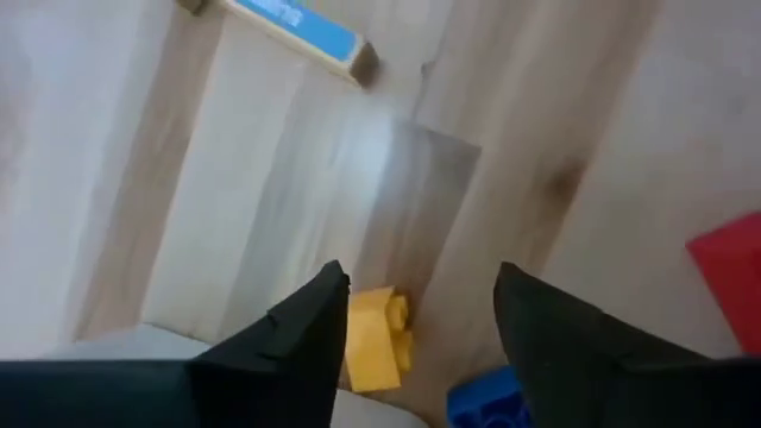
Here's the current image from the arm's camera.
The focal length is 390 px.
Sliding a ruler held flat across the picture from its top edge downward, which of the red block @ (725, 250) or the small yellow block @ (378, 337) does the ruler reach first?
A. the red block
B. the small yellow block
A
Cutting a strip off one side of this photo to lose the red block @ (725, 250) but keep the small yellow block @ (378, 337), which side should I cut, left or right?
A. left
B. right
B
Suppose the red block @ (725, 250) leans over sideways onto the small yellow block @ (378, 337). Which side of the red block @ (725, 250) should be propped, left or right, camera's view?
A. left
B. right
A
